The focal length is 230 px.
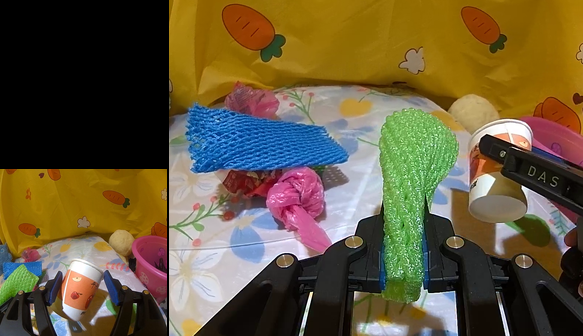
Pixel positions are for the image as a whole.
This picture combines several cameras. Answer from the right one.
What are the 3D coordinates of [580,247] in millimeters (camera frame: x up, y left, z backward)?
(-59, -130, -94)

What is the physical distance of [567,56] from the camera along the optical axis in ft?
1.207

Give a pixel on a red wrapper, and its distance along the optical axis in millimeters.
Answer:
[242, 183], 209 millimeters

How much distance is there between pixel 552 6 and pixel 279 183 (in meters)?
0.751

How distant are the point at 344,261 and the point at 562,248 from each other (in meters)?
0.290

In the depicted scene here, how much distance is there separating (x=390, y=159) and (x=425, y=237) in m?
0.053

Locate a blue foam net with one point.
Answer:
(257, 142)

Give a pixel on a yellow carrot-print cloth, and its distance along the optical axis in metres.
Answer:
(407, 3), 0.315 metres

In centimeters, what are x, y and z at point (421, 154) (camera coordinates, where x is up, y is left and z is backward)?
(0.7, -2.6, -12.4)

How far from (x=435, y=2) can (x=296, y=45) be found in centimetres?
31.3

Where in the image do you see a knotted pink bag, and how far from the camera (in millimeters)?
[297, 200], 192 millimeters

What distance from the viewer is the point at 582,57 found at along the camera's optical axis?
1.070ft

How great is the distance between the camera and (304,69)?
1.359ft

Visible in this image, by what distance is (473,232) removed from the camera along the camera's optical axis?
0.229 metres

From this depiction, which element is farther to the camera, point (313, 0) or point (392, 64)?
point (392, 64)

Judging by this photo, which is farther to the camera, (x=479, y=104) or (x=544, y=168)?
(x=479, y=104)

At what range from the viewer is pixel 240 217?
0.686 ft

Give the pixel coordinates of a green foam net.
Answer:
[415,176]

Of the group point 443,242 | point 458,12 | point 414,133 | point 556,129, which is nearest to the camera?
point 443,242

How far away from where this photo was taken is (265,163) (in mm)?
193

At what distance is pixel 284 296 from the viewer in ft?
0.181

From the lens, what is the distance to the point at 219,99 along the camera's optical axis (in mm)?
358
